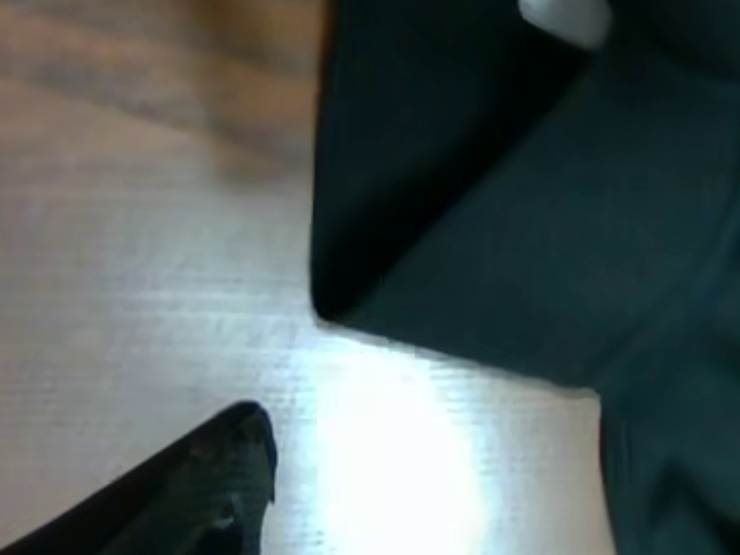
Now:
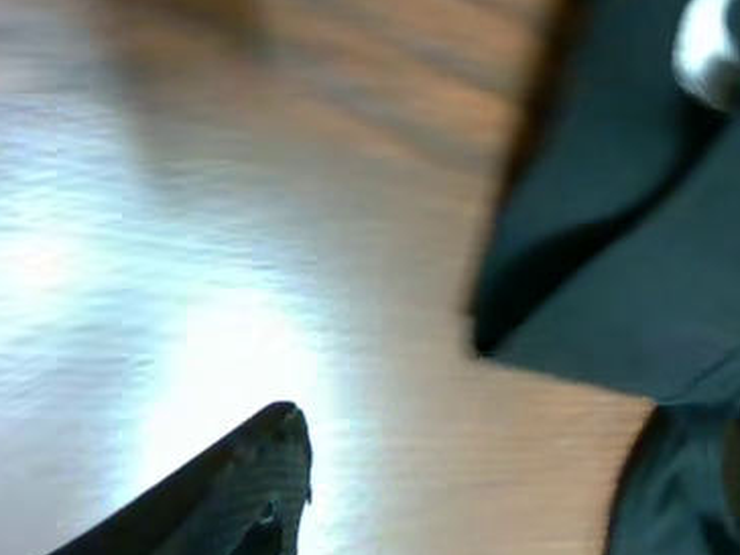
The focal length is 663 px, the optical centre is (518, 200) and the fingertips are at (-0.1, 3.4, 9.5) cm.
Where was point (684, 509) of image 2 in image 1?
[691, 506]
